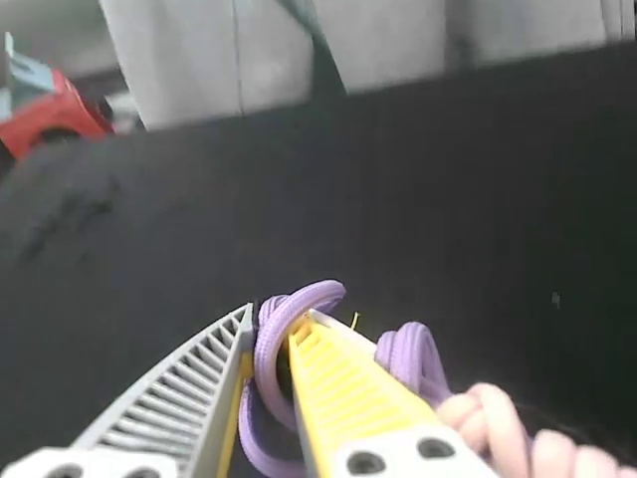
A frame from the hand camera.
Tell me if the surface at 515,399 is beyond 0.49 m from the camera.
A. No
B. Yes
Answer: A. No
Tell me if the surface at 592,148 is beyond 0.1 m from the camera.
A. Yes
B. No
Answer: A. Yes
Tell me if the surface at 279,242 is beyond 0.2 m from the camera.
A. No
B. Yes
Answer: B. Yes
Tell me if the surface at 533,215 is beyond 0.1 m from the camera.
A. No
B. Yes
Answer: B. Yes
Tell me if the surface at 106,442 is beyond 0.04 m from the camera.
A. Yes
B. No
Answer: A. Yes
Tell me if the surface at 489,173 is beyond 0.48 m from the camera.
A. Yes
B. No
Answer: B. No
